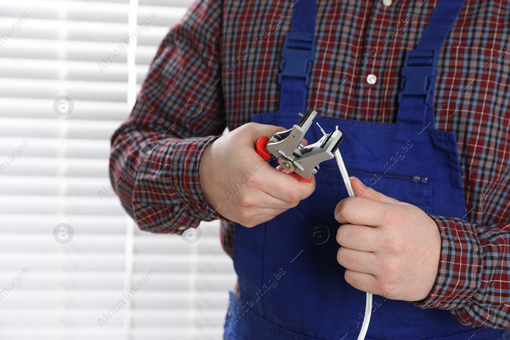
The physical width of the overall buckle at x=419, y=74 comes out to 4.4 cm.
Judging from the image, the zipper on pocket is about 14.2 cm long.
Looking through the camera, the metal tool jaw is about 65.6 cm away.
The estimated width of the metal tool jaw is 7.4 cm.
